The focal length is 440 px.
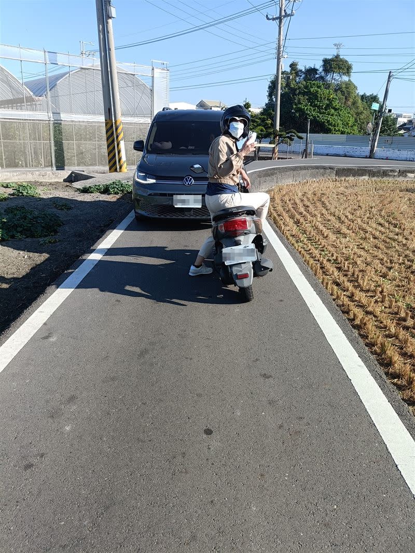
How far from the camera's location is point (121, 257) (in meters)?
6.12

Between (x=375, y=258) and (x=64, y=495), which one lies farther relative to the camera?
(x=375, y=258)

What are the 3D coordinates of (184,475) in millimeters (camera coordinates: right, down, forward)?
(-122, 1049, 2334)

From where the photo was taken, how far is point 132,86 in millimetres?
27969

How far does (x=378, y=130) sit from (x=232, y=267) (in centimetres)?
4194

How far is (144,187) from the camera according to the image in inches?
295

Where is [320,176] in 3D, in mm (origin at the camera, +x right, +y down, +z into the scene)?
(4338, -3830, 17047)

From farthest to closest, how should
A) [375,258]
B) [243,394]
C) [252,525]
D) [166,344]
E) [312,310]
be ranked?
1. [375,258]
2. [312,310]
3. [166,344]
4. [243,394]
5. [252,525]

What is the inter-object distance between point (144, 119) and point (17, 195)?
1644 centimetres

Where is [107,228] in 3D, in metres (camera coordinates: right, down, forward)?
(-1.92, -0.92, 8.48)

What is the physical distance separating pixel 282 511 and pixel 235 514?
0.23 m

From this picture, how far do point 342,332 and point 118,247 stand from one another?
149 inches

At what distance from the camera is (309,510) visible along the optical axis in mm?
2123

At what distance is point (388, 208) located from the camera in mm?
10602

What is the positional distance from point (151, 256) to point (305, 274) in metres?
2.14

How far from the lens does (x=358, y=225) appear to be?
871cm

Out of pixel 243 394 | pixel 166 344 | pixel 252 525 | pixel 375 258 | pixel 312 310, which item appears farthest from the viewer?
pixel 375 258

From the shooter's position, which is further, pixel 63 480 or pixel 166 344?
pixel 166 344

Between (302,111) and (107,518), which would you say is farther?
(302,111)

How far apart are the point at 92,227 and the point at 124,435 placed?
21.3ft

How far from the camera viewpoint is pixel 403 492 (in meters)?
2.23

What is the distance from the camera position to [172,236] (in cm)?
745

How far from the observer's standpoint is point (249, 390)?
3.11 metres
